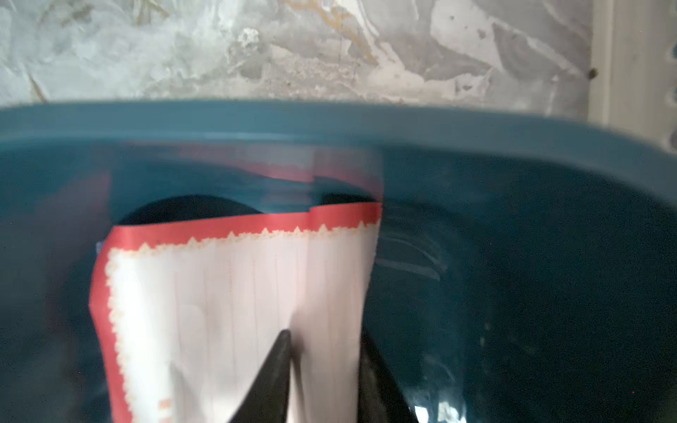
Seen from the wrist camera, the stationery paper sheet seen at column 201, row 288 is offset from the fingertips by 1.8 inches to the left.
